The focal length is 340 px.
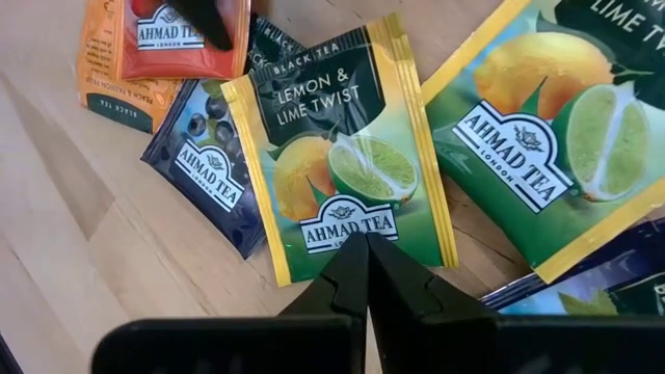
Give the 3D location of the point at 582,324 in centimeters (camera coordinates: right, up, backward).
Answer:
(2.5, -1.4, -3.5)

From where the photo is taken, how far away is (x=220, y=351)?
1.36 inches

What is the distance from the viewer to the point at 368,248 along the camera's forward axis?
0.090m

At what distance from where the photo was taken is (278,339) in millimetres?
34

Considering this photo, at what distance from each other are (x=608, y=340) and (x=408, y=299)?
1.29 inches

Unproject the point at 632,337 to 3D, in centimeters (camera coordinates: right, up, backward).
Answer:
(3.1, -1.6, -3.5)

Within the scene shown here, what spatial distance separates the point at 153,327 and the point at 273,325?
0.012 metres

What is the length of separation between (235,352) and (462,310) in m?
0.041

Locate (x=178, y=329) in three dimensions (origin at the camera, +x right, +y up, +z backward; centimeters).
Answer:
(-1.6, -1.4, -3.4)

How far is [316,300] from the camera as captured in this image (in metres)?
0.062

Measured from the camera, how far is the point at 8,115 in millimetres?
143

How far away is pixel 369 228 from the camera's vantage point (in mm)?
93

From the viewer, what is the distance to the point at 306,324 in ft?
0.113

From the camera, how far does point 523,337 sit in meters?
0.035

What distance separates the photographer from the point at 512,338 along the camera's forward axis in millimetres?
35
